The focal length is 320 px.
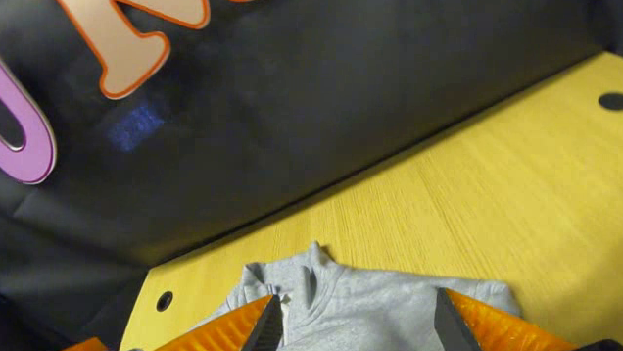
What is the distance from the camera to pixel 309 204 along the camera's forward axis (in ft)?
1.813

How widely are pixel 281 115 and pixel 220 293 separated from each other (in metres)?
0.347

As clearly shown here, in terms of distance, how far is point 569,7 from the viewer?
293mm

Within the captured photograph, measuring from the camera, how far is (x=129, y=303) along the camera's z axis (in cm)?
60.7

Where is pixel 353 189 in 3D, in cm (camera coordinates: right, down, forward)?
(6.9, 2.7, 51.8)

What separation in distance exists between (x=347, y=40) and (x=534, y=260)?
0.350 m

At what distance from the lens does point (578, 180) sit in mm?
274

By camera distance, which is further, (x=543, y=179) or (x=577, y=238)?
(x=543, y=179)

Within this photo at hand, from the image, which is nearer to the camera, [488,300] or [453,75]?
[488,300]

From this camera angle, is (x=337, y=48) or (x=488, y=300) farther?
(x=337, y=48)

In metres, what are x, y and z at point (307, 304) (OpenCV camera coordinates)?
(-0.009, 0.176, 0.352)

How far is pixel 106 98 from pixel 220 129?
0.181 meters

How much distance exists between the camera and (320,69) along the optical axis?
366mm

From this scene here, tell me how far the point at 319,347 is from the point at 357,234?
0.187m

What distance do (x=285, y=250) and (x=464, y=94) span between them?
1.241 feet

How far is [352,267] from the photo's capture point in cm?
38.7

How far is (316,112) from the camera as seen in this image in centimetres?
39.7

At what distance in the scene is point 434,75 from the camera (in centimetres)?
36.8

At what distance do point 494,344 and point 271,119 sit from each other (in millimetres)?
369

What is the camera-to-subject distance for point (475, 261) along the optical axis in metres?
0.292

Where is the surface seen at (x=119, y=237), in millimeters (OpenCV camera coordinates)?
(-359, 129, 497)
